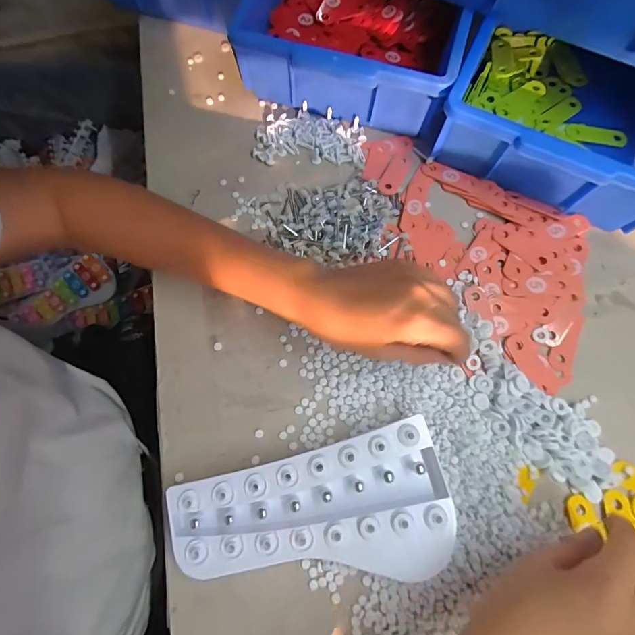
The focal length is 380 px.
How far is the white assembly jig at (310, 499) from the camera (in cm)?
32.6
